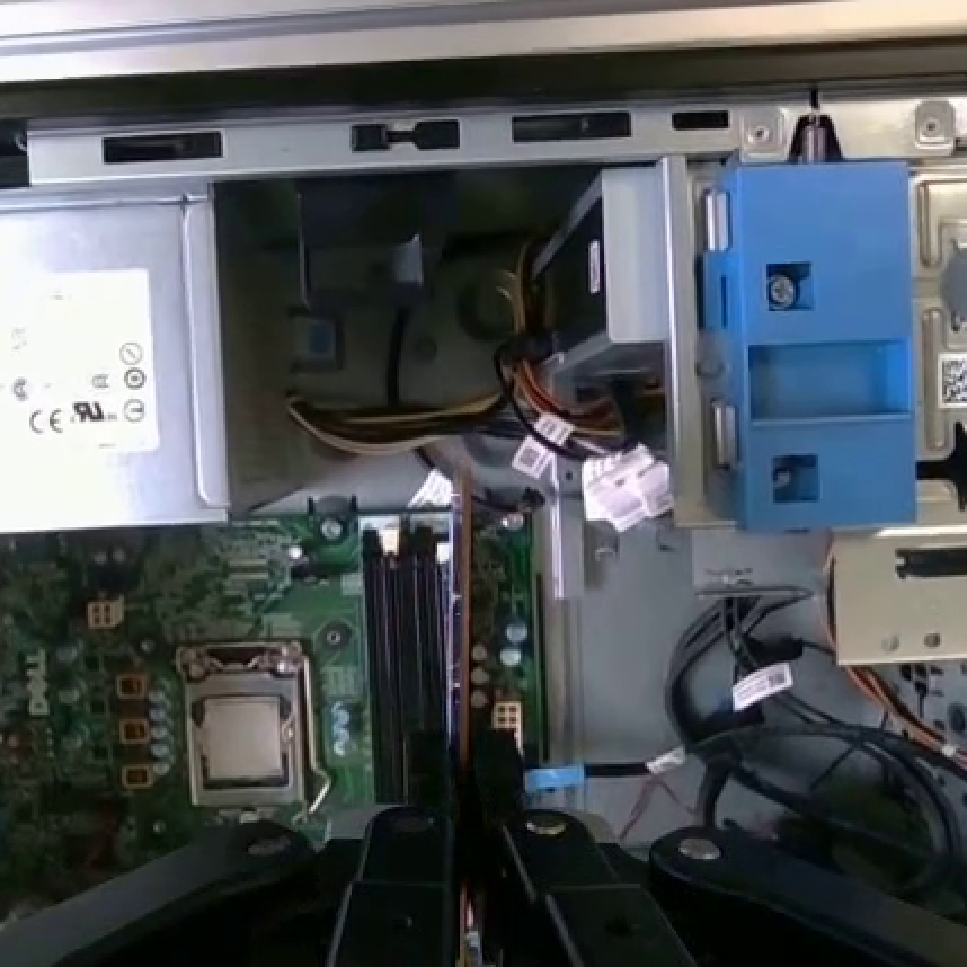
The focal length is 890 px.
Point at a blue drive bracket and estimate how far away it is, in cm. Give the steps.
Location: (805, 289)
Endpoints: (803, 166), (809, 529)
Apparent size = √((809 − 803)² + (529 − 166)²) = 363 px
Real size ≈ 8.1 cm
Distance from the camera = focal length × real size ÷ apparent size = 890 × 8.1 ÷ 363 = 19.9 cm
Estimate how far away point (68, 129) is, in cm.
19.9
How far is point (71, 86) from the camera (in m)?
0.20
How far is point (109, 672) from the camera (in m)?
0.36
